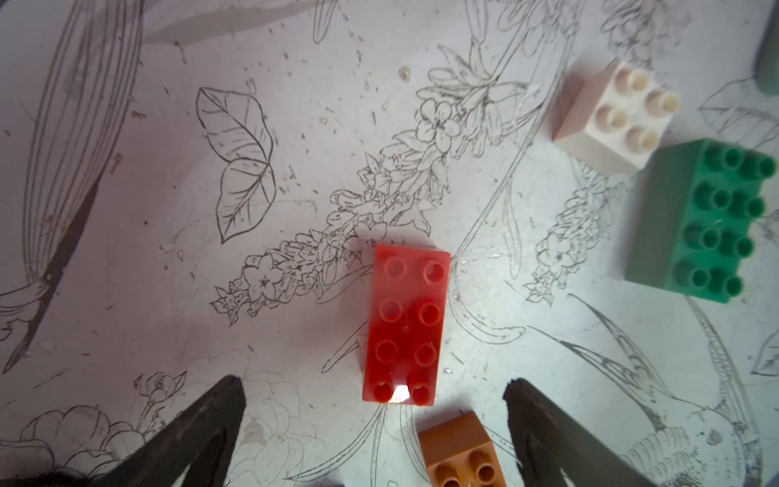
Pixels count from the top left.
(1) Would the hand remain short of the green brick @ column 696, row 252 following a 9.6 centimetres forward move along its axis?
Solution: no
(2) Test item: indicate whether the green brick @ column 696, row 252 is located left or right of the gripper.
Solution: Right, that's it.
